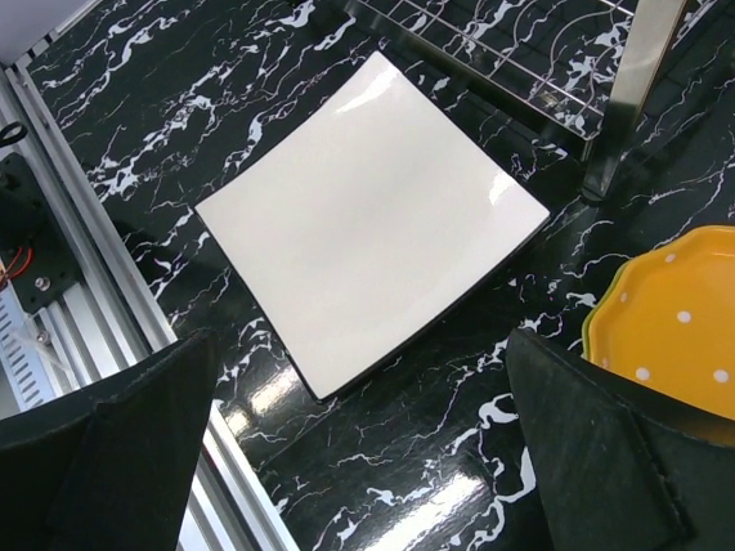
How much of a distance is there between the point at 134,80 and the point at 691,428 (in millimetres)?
635

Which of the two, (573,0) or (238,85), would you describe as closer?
(573,0)

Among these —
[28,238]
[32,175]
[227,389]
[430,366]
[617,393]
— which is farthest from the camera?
[32,175]

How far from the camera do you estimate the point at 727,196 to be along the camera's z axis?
36.9 cm

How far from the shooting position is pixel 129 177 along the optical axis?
1.741ft

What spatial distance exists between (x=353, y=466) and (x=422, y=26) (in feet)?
1.33

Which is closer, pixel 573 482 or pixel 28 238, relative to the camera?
pixel 573 482

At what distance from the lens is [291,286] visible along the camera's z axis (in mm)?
405

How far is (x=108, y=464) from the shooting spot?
86 mm

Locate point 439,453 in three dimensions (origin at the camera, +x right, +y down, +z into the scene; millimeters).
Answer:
(53, 132, 373)

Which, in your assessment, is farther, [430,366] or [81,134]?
[81,134]

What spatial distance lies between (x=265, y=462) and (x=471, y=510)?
16.5 cm

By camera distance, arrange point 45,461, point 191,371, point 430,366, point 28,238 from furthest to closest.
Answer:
point 28,238, point 430,366, point 191,371, point 45,461

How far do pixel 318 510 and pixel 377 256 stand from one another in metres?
0.20

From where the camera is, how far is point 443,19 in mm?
479

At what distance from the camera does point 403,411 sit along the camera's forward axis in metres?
0.39

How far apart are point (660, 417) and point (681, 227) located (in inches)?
13.83

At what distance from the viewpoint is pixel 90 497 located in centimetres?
8.0

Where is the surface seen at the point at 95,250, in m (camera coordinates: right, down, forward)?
(-0.281, -0.026, 0.518)

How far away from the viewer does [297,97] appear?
0.50 metres

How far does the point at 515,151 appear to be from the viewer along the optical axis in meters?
0.42

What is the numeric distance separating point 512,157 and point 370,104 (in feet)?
0.42

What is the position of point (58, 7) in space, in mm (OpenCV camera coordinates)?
(-418, -363, 674)
